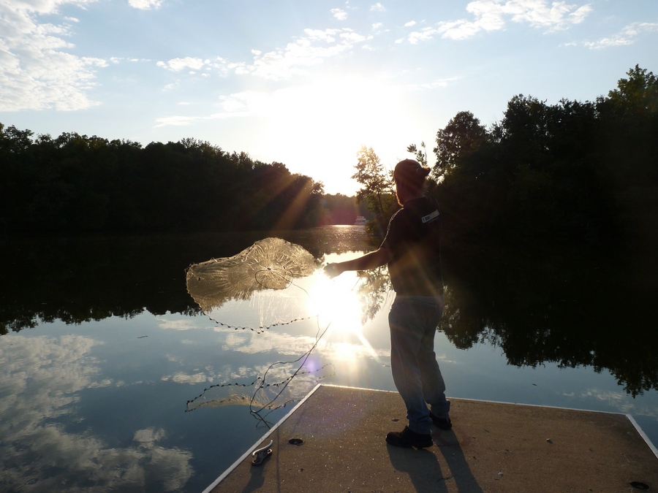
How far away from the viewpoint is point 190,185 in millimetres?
77188

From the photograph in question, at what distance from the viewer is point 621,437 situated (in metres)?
4.21

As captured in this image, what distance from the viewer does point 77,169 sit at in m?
58.5

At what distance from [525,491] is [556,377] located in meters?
4.25

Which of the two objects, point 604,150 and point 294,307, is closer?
point 294,307

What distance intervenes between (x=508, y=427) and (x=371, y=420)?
128cm

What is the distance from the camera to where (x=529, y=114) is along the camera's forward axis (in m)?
49.1

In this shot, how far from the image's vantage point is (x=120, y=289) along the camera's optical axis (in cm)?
1449

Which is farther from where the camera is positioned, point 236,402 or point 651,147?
point 651,147

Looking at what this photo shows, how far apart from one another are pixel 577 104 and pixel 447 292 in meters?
39.7

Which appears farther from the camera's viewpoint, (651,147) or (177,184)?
(177,184)

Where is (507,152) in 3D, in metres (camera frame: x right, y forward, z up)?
(17.58, 47.09, 9.28)

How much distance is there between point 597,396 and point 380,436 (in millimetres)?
3771

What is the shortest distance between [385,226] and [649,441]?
162 ft

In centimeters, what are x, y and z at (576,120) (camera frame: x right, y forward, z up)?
(2228, 4309, 1139)

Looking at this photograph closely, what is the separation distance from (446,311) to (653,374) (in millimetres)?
4711

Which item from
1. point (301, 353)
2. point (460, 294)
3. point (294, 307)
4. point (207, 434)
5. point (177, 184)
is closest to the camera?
point (207, 434)

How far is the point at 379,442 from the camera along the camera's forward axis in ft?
13.8

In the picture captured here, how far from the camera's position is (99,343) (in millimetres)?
8570

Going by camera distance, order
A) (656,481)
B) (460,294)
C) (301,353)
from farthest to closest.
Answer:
1. (460,294)
2. (301,353)
3. (656,481)

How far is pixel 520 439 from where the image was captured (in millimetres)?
4227

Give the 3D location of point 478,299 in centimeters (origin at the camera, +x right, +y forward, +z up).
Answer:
(412, 1320, -147)

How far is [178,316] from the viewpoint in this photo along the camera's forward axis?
10.7 m
